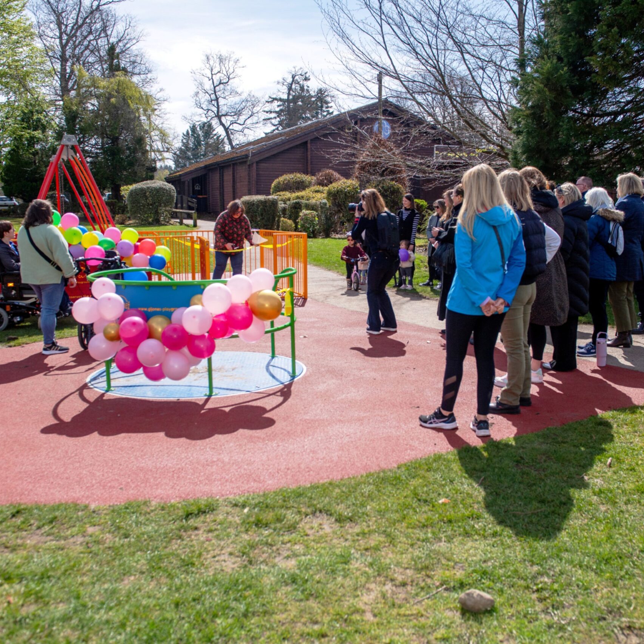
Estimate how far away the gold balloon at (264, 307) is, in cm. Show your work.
Edge pixels: (247, 303), (282, 303)
Real size: about 32.1 cm
Size in the image = 282 - 247 = 35 px
Focal length: about 640 px
Distance = focal length * real size / size in the image = 640 * 32.1 / 35 = 587.0 cm
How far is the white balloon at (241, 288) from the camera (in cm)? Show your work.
Edge pixels: (239, 274), (239, 303)
Real size: about 26.2 cm
Size in the image = 303 - 274 = 29 px
Distance = focal length * real size / size in the image = 640 * 26.2 / 29 = 578.2 cm
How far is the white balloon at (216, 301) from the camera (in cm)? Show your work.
Edge pixels: (216, 282), (216, 315)
Real size: about 28.7 cm
Size in the image = 315 - 282 = 33 px
Distance = focal length * real size / size in the image = 640 * 28.7 / 33 = 556.6 cm
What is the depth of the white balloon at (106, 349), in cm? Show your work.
Edge pixels: (87, 348), (120, 348)
Real size: about 29.8 cm
Size in the image = 120 - 87 = 33 px
Distance = focal length * real size / size in the image = 640 * 29.8 / 33 = 577.9 cm
